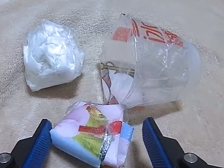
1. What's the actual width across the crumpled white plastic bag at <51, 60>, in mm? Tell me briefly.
About 47mm.
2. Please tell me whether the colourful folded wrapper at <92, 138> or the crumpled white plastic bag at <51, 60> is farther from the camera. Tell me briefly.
Probably the crumpled white plastic bag.
